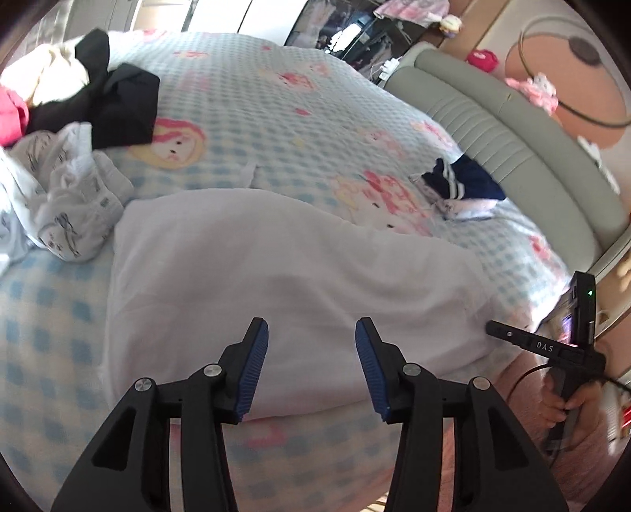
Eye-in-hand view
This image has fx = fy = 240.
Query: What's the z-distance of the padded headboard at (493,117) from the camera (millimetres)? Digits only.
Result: 699
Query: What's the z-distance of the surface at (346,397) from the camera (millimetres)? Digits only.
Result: 146
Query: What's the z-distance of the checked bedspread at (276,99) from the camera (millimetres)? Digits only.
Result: 460
